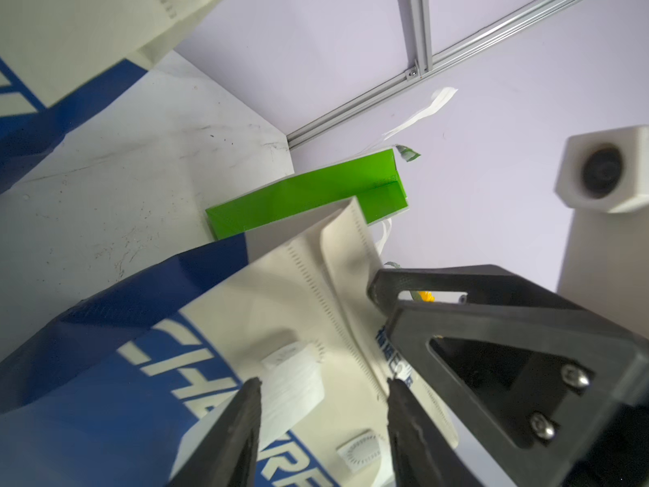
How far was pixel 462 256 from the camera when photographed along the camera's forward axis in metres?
0.64

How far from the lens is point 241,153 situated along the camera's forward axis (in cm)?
54.0

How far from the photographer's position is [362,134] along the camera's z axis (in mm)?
741

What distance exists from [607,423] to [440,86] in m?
0.73

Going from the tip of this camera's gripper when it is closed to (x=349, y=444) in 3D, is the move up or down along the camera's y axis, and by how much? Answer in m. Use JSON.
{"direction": "down", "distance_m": 0.052}

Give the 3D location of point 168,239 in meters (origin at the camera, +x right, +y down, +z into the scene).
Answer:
(-0.194, -0.005, 0.342)

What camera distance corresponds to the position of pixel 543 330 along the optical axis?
0.310ft

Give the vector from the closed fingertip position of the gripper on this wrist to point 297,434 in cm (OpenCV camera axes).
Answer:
(-1.5, 4.1, 4.3)

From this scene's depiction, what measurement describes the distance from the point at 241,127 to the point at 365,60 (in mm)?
308

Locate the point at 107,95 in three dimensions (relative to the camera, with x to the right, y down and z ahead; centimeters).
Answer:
(-11.2, -7.2, 14.2)

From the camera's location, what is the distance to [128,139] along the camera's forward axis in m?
0.33

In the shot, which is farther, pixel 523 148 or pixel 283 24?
pixel 523 148

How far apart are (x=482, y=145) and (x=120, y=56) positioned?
70.4 centimetres

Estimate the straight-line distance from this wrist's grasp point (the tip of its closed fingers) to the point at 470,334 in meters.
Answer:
0.06

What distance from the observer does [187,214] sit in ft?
1.24

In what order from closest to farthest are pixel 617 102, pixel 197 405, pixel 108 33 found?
pixel 108 33 → pixel 197 405 → pixel 617 102

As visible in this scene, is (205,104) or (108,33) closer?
(108,33)

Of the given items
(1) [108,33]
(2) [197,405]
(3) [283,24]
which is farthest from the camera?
(3) [283,24]

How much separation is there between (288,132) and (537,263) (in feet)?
2.25

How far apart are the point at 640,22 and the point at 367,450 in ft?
2.83

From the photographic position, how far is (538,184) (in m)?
0.58

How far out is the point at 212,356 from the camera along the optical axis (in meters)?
0.13

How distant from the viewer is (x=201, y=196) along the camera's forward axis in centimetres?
41.0

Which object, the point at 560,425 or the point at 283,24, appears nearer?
the point at 560,425

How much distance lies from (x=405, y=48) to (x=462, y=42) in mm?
139

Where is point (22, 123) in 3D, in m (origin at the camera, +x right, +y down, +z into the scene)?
(-0.108, -0.040, 0.098)

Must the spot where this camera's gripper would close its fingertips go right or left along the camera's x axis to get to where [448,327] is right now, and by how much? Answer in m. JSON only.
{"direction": "right", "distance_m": 0.045}
